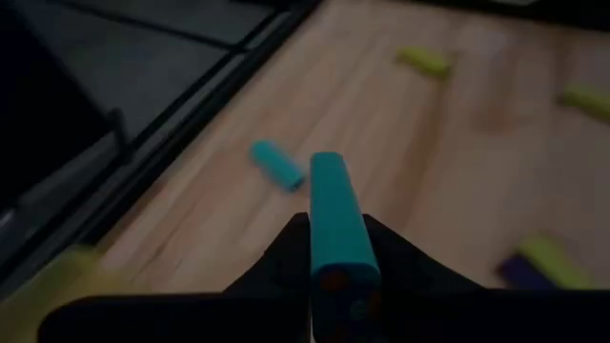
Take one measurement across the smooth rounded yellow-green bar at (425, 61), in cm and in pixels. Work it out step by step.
Actual span: about 7.6 cm
Edge pixels: (399, 52), (450, 70)
Span in the image = sqrt((450 - 399)^2 + (70 - 52)^2) = 54 px
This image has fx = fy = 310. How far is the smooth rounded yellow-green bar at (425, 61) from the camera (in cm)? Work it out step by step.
Distance from the camera = focal length * actual span / span in the image = 310 * 7.6 / 54 = 43.6 cm
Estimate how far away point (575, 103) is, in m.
0.369
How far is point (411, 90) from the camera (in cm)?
40.8
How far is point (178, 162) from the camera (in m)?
0.368
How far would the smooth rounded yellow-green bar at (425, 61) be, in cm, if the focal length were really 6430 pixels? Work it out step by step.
Distance from the camera = focal length * actual span / span in the image = 6430 * 7.6 / 54 = 905.0 cm
